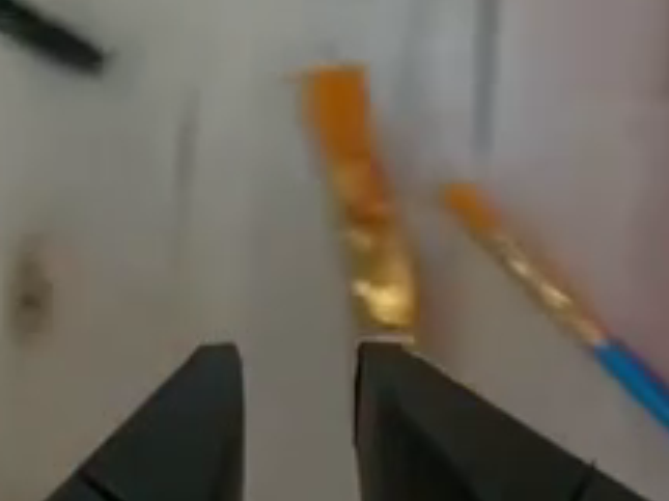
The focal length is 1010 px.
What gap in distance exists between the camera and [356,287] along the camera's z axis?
0.19 meters

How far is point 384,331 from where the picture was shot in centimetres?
18.9

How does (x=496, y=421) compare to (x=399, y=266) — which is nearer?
(x=496, y=421)

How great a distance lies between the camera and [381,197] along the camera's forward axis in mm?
185

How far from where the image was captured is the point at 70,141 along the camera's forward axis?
0.18 meters

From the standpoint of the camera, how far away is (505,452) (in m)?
0.08

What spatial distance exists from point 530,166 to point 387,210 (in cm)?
2.8

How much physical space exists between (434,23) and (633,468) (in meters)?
0.09

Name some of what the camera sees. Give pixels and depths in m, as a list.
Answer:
- blue-handled brush (645, 390): 0.197 m
- orange-tipped brush (359, 213): 0.185 m

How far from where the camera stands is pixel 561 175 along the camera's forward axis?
7.51 inches

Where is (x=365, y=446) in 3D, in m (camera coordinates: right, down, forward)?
(0.003, 0.020, 0.104)

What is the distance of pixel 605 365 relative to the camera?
0.645ft

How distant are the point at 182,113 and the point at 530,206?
0.217 feet

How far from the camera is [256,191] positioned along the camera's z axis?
0.18 m

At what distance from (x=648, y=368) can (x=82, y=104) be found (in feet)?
0.38

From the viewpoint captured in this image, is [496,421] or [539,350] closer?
[496,421]

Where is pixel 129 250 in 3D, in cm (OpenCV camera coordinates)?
(-3.8, 0.0, 18.2)
